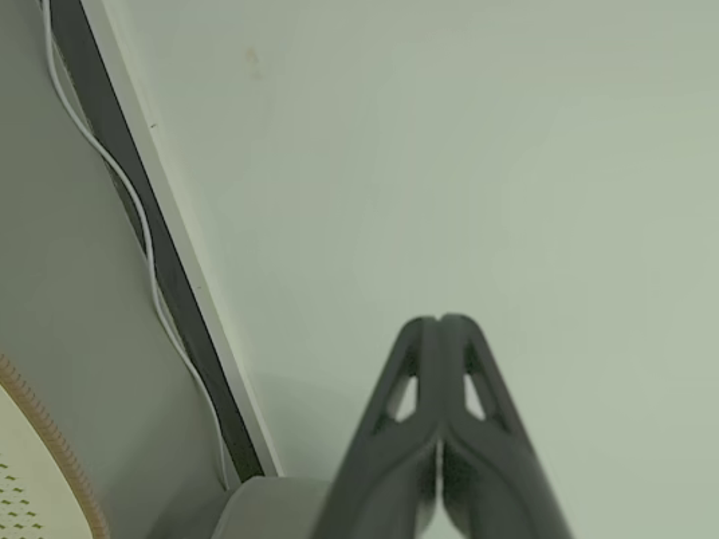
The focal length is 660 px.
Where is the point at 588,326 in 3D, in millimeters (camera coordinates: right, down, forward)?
(246, 62, 685)

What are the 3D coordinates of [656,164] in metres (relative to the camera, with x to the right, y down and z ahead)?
(0.265, -0.094, 0.569)

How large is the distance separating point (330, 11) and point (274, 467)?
0.628 metres

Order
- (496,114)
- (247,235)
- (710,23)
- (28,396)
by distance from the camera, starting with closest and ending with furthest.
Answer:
1. (28,396)
2. (710,23)
3. (496,114)
4. (247,235)

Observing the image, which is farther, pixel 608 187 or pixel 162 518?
pixel 162 518

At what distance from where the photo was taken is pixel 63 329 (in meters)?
0.624

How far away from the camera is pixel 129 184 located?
27.54 inches

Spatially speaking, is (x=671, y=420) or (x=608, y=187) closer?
(x=608, y=187)

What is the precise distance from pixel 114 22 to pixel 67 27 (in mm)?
41

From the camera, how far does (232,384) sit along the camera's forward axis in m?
0.843

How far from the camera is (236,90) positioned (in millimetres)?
628

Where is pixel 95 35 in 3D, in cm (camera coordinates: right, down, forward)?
(-23.4, -20.8, 61.0)

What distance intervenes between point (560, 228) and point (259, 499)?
1.392 feet

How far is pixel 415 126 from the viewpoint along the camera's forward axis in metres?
0.608

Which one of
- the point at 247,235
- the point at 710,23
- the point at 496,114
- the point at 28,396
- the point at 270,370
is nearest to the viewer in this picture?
the point at 28,396

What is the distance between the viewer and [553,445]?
0.780 m

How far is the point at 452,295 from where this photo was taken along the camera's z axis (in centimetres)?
70.6

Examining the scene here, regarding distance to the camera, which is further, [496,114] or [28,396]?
[496,114]

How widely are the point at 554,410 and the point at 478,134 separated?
1.186 feet

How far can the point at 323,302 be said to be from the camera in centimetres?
75.4

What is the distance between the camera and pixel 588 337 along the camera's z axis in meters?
0.693

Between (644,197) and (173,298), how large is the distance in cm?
52.3

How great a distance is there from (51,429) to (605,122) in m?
0.490
